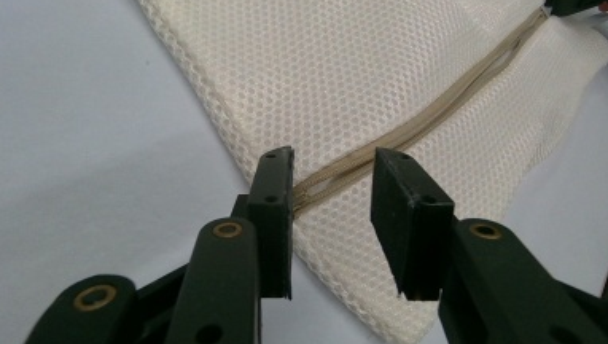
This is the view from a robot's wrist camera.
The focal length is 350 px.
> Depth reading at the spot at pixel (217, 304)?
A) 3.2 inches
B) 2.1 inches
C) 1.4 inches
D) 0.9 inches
B) 2.1 inches
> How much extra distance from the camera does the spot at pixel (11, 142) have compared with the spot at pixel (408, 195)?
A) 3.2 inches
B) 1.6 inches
B) 1.6 inches
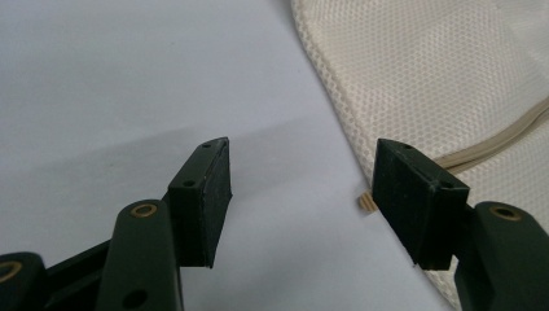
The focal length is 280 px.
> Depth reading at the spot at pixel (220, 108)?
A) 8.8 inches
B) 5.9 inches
B) 5.9 inches
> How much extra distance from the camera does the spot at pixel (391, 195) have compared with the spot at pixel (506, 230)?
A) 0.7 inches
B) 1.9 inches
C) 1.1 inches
C) 1.1 inches
